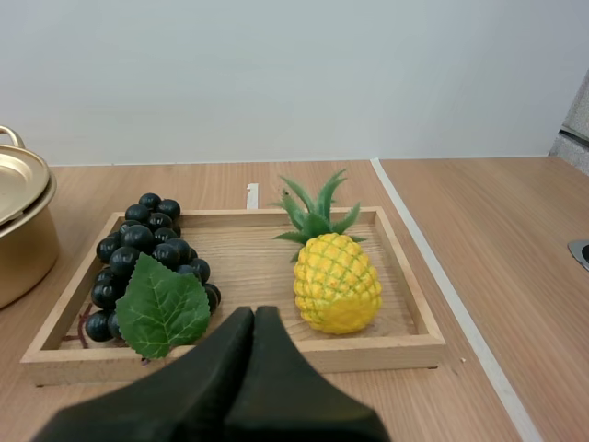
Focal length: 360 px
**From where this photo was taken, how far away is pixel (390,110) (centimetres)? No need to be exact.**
46 centimetres.

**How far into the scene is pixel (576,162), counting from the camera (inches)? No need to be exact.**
19 inches.

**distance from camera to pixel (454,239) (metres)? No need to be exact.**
0.35 metres.

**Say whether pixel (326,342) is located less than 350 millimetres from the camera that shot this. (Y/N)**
Y.

